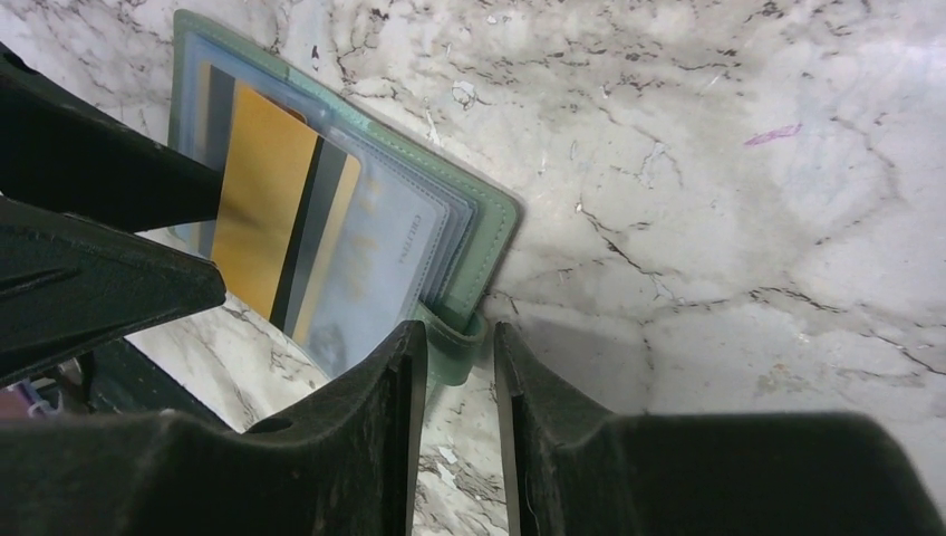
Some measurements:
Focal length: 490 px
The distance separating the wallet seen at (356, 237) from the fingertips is 50 mm.
